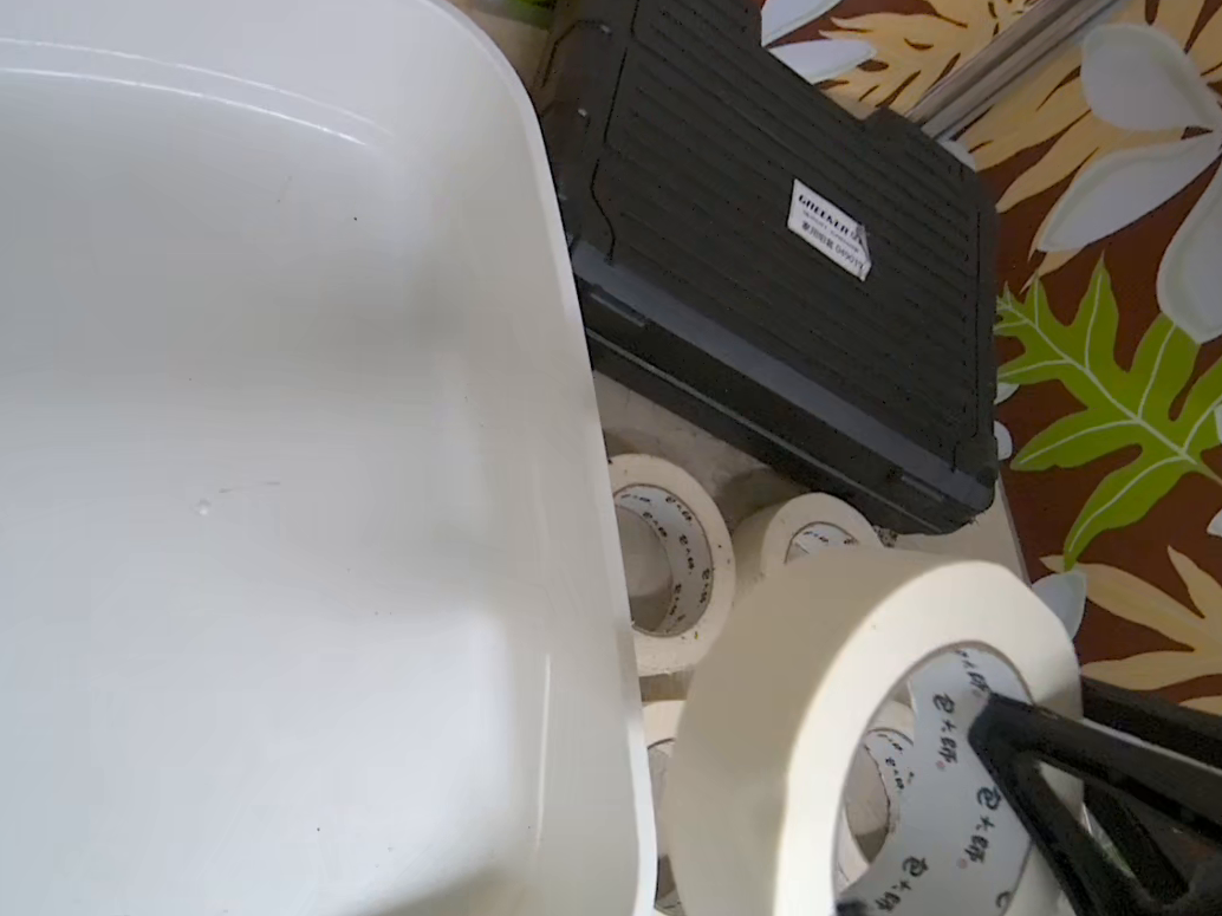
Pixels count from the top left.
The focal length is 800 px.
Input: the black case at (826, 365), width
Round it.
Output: It's about 14 inches across.
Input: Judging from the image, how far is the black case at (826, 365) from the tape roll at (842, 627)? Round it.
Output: Around 13 inches.
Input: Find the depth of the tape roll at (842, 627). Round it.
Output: Close to 7 inches.
